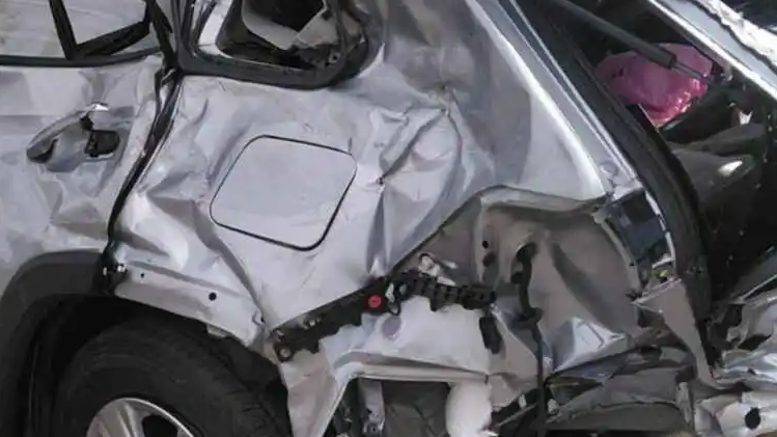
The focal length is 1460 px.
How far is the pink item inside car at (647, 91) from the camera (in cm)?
319.5
